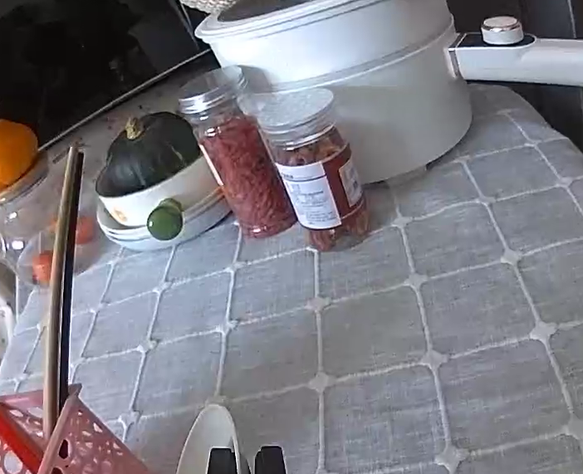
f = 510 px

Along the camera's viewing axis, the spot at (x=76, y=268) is 538 millimetres out.
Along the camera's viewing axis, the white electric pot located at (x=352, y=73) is 382 millimetres out.
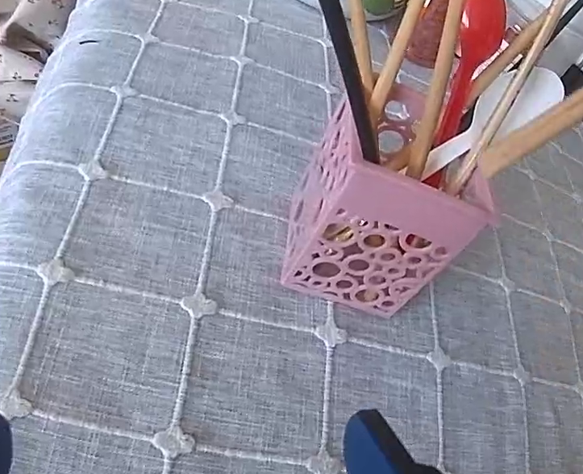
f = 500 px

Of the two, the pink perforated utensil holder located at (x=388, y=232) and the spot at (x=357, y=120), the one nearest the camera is the spot at (x=357, y=120).
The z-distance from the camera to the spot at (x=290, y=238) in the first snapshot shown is 446 millimetres.
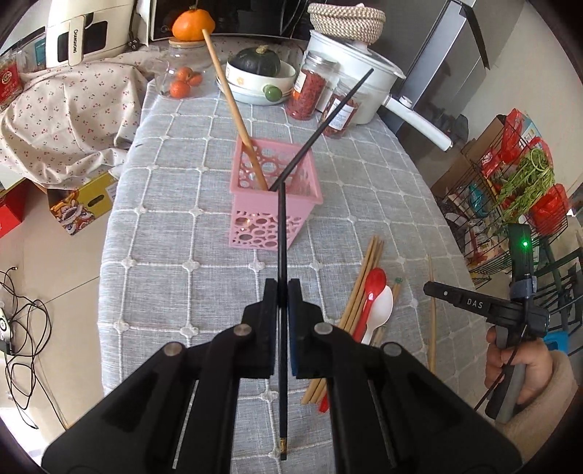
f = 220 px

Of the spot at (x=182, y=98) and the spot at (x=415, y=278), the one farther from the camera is the spot at (x=182, y=98).
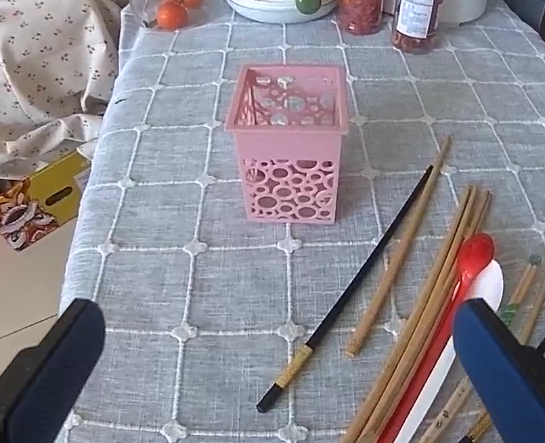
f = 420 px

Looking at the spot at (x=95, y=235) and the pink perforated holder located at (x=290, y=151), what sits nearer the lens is the pink perforated holder located at (x=290, y=151).
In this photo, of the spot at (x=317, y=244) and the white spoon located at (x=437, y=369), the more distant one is the spot at (x=317, y=244).
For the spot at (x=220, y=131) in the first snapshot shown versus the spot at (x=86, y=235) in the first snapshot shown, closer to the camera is the spot at (x=220, y=131) in the first snapshot shown.
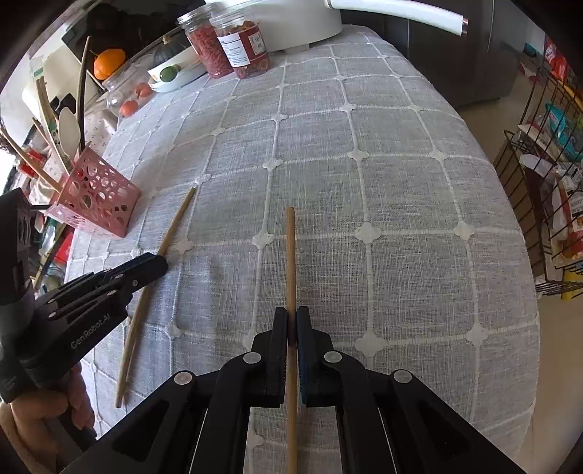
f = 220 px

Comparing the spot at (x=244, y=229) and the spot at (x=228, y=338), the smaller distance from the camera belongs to the spot at (x=228, y=338).
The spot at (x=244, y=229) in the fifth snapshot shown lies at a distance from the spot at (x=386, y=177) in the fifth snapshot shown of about 113 millimetres.
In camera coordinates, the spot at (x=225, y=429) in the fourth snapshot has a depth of 231 millimetres.
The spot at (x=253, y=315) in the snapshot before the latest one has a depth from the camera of 279 millimetres.
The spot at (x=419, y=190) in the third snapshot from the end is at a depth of 418 millimetres.
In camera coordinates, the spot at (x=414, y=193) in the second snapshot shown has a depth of 200 millimetres.
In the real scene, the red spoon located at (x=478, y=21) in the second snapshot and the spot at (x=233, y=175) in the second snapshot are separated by 167 millimetres, point to point.
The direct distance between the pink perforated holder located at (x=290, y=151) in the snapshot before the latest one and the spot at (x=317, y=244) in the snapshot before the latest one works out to 82 millimetres.
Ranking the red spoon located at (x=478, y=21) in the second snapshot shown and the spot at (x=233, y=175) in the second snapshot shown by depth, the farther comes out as the spot at (x=233, y=175) in the second snapshot shown.
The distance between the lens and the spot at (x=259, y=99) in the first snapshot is 403 millimetres.
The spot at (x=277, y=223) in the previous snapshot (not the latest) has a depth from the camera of 325 millimetres.
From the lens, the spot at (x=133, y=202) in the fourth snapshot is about 345 millimetres away.
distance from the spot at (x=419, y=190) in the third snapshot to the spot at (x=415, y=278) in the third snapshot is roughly 228 millimetres
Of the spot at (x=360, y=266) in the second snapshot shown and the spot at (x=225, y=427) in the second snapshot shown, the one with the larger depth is the spot at (x=360, y=266) in the second snapshot shown.
